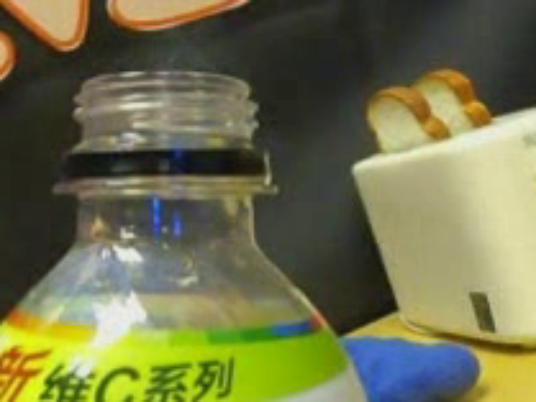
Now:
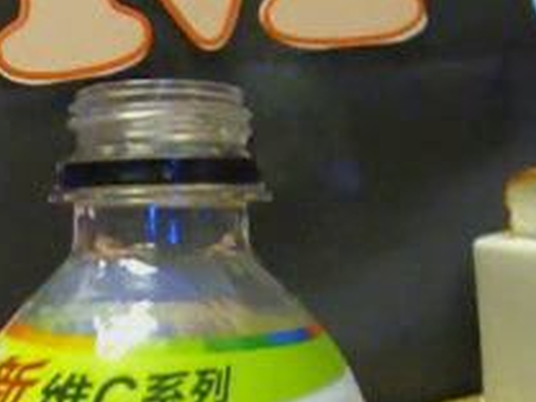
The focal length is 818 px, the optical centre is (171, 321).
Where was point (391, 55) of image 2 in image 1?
[237, 18]
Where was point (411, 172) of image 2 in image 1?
[283, 123]
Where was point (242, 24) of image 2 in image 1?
[93, 21]
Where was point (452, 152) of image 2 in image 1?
[316, 93]
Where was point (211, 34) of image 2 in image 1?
[67, 36]
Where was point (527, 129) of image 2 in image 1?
[383, 57]
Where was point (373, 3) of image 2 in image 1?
out of view
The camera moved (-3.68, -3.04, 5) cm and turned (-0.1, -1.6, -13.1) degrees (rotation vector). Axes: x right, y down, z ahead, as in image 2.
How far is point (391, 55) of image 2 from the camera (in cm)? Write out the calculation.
Match in image 1: (237, 18)
Lens distortion: too large to triangulate
Estimated depth ≈ 62.3 cm
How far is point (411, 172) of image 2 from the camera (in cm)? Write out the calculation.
Match in image 1: (283, 123)
Lens distortion: too large to triangulate
Estimated depth ≈ 63.8 cm
